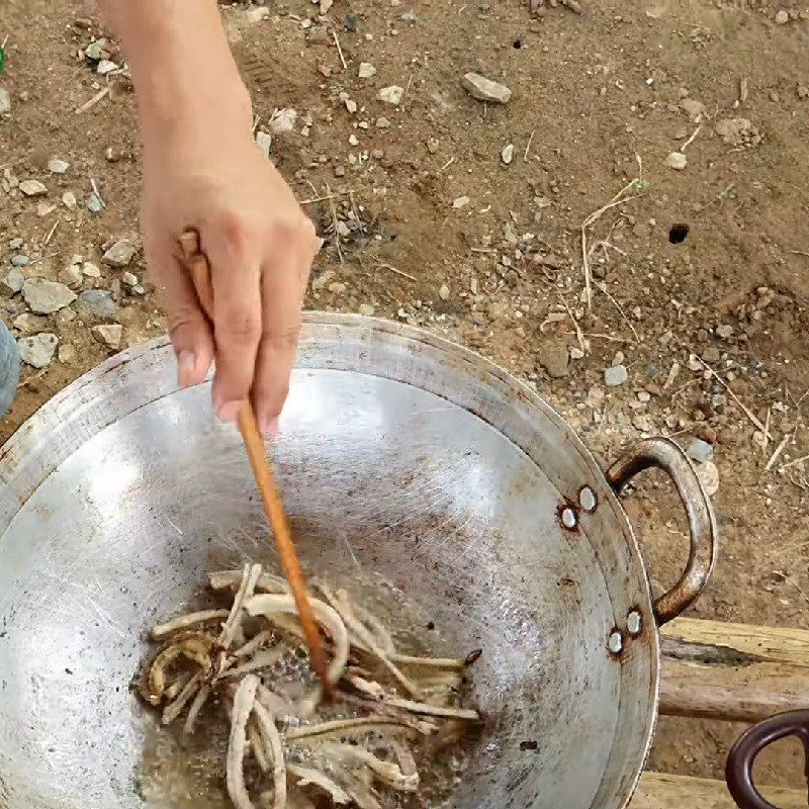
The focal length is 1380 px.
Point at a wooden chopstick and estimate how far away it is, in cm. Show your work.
Position in the image: (261, 473)
Edges: (188, 231), (330, 688)
Size in pixels = √((330 − 188)² + (688 − 231)²) = 479 px
True size ≈ 23.2 cm
Depth = focal length × true size ÷ size in pixels = 1380 × 23.2 ÷ 479 = 66.8 cm
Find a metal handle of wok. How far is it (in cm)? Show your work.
Position in the image: (694, 511)
Edges: (653, 438), (696, 598)
Size in pixels = √((696 − 653)² + (598 − 438)²) = 166 px
True size ≈ 8.0 cm
Depth = focal length × true size ÷ size in pixels = 1380 × 8.0 ÷ 166 = 66.5 cm
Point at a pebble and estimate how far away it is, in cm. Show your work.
Position in the image: (47, 295)
Edges: (22, 291), (75, 299)
Size in pixels = √((75 − 22)² + (299 − 291)²) = 54 px
True size ≈ 4.0 cm
Depth = focal length × true size ÷ size in pixels = 1380 × 4.0 ÷ 54 = 102.2 cm
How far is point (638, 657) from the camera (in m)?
0.678
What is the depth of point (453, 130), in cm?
114.1
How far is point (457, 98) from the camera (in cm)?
116.1
